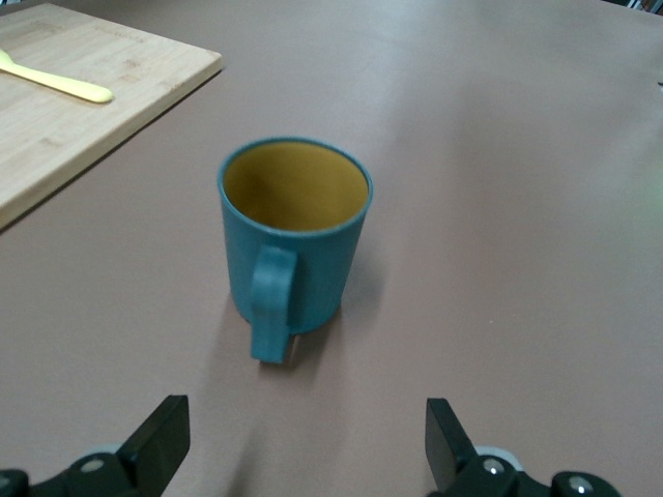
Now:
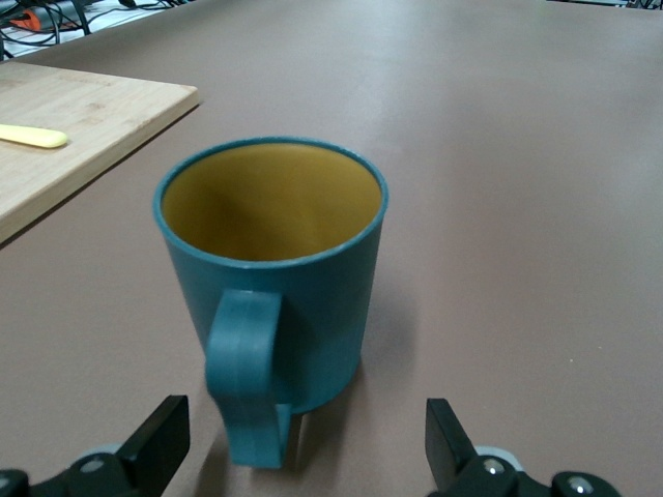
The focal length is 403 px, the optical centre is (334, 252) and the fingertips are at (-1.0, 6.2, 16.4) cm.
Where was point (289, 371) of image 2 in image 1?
[294, 305]
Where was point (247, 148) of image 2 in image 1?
[278, 144]
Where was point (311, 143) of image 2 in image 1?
[324, 146]
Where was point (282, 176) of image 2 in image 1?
[299, 166]
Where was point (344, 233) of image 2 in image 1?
[340, 215]
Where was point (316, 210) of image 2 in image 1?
[321, 194]
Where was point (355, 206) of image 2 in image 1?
[350, 196]
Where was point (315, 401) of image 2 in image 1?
[306, 327]
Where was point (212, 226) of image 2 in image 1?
[246, 197]
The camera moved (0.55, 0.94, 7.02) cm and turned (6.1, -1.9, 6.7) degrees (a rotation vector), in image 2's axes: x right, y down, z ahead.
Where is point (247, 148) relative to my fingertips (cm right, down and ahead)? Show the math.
Match in image 1: (278, 144)
Lens distortion: small
With the camera's turn undone = (278, 144) rotated by (-6.1, 1.9, -6.7) degrees = (283, 195)
Shift in y = 195 − 148 = 47 px
Pixels from centre = 195 − 252 = -57 px
Depth = (focal length × move down − pixels from centre × move ahead) ÷ shift = (403 × 0.94 − (-57) × 7.02) ÷ 47 = (378.82 − (-400.14)) ÷ 47 = 778.96 ÷ 47 = 16.6 cm
Right of the camera = (x − centre x) × depth ÷ focal length = (247 − 334) × 16.6 ÷ 403 = -3.6 cm
Down from the camera = (y − centre y) × depth ÷ focal length = (148 − 252) × 16.6 ÷ 403 = -4.3 cm
From the fingertips = (right, down, depth) − fingertips = (-3.6, -4.3, 16.6) − (-1.0, 6.2, 16.4) = (-2.6, -10.5, 0.2) cm
If I closed now, would that point be between the fingertips? no
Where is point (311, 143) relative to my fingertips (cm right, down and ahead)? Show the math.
Match in image 1: (324, 146)
Lens distortion: small
With the camera's turn undone = (324, 146) rotated by (-6.1, 1.9, -6.7) degrees = (328, 192)
Shift in y = 192 − 143 = 49 px
Pixels from centre = 192 − 252 = -60 px
Depth = (focal length × move down − pixels from centre × move ahead) ÷ shift = (403 × 0.94 − (-60) × 7.02) ÷ 49 = (378.82 − (-421.2)) ÷ 49 = 800.02 ÷ 49 = 16.3 cm
Right of the camera = (x − centre x) × depth ÷ focal length = (311 − 334) × 16.3 ÷ 403 = -0.9 cm
Down from the camera = (y − centre y) × depth ÷ focal length = (143 − 252) × 16.3 ÷ 403 = -4.4 cm
From the fingertips = (right, down, depth) − fingertips = (-0.9, -4.4, 16.3) − (-1.0, 6.2, 16.4) = (0.1, -10.6, -0.1) cm
If I closed now, would that point be between the fingertips? no
